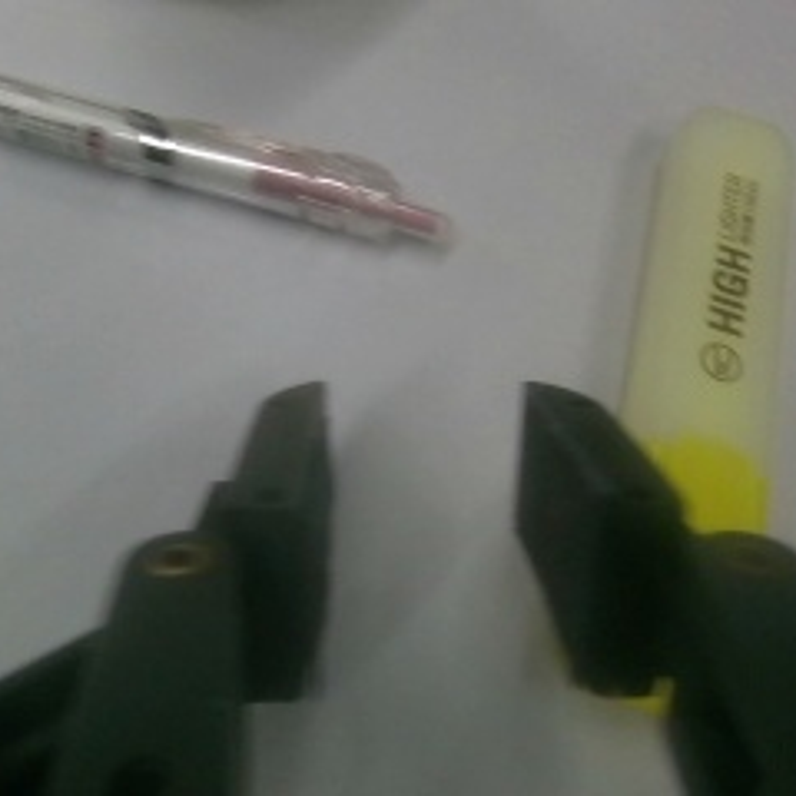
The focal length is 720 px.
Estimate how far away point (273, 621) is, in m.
0.075
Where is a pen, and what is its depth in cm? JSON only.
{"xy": [101, 131], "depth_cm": 13.6}
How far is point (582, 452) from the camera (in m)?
0.081
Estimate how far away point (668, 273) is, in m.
0.133
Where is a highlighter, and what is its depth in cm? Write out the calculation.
Location: (714, 263)
Endpoints: (635, 314), (781, 325)
Span in the image = sqrt((781 - 635)**2 + (325 - 314)**2) = 146 px
Real span ~ 2.6 cm
Distance from the camera = focal length * real span / span in the image = 720 * 2.6 / 146 = 12.8 cm
